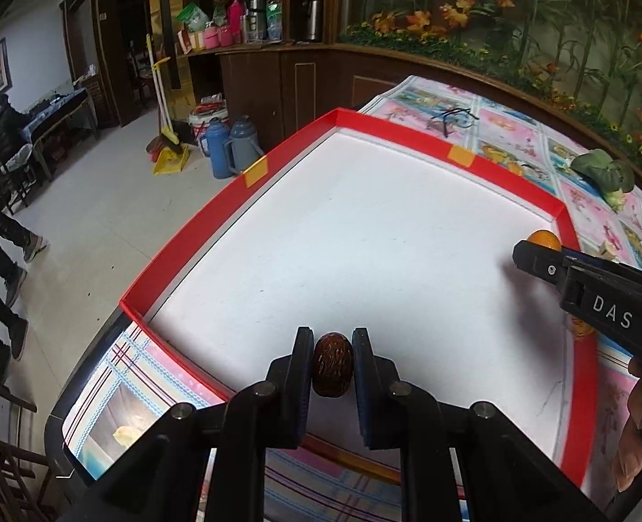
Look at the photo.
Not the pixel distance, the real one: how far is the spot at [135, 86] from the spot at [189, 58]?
202.7 centimetres
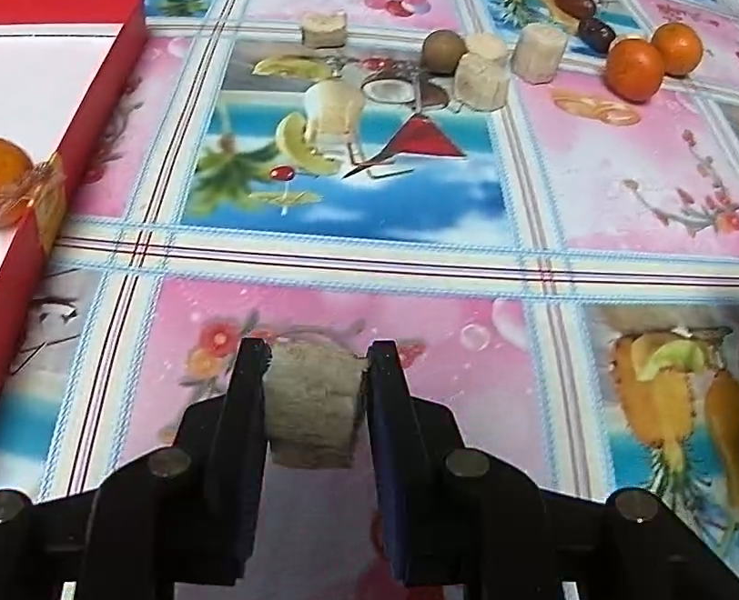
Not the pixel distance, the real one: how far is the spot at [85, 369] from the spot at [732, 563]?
21.2 centimetres
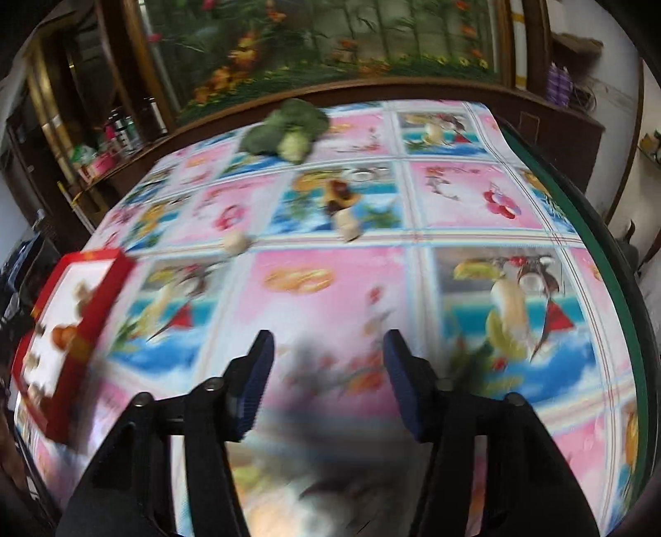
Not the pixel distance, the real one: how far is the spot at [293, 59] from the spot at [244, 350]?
126.3 centimetres
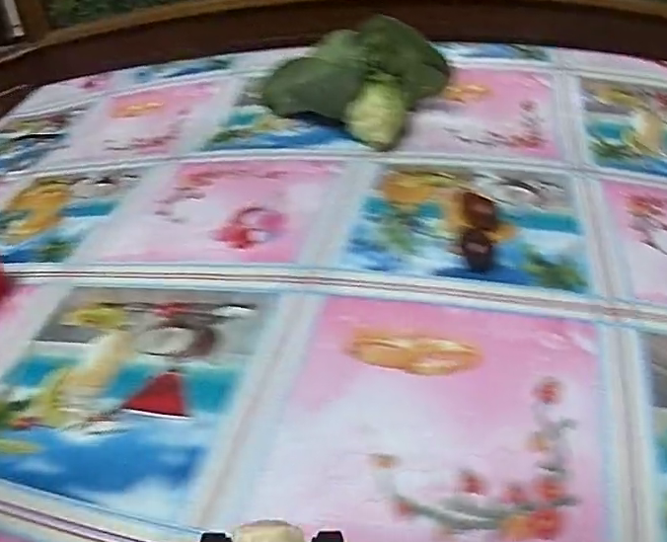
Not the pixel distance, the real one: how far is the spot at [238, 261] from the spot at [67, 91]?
45.1 centimetres
